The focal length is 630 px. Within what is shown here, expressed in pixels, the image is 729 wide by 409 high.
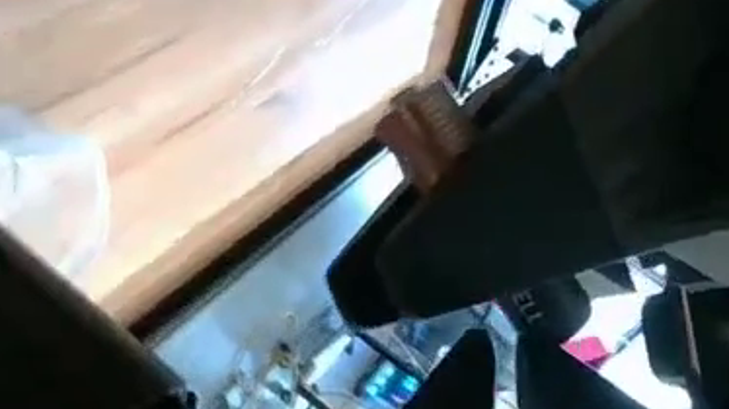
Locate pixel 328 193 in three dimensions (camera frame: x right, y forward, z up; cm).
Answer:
(-3.2, 63.0, 0.9)

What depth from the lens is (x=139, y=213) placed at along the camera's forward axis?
1.466ft

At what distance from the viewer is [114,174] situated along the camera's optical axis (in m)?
0.406

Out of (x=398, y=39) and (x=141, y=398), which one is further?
(x=398, y=39)

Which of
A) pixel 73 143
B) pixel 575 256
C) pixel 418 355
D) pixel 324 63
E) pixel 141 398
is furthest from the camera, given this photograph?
pixel 418 355

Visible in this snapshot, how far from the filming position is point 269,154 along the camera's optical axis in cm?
53.7

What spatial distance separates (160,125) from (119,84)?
0.049m

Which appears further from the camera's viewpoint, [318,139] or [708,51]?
[318,139]

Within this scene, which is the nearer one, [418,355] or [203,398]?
[203,398]

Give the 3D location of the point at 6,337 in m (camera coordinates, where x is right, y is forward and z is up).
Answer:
(-0.067, 0.128, -0.026)

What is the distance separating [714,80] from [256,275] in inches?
103.20

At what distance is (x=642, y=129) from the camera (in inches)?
3.66

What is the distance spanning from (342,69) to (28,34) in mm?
274

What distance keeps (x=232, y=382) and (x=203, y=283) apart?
2.719 metres

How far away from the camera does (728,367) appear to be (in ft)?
0.511

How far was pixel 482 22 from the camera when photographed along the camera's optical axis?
2.282 ft

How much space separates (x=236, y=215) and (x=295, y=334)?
2.967m

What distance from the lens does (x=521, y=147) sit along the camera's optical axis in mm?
90

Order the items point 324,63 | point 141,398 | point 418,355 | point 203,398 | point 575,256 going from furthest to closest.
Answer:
point 418,355 → point 203,398 → point 324,63 → point 141,398 → point 575,256

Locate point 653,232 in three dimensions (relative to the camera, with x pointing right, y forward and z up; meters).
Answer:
(0.045, 0.092, -0.004)

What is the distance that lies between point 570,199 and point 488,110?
0.031 m

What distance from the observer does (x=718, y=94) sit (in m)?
0.096

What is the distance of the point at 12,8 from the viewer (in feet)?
0.979
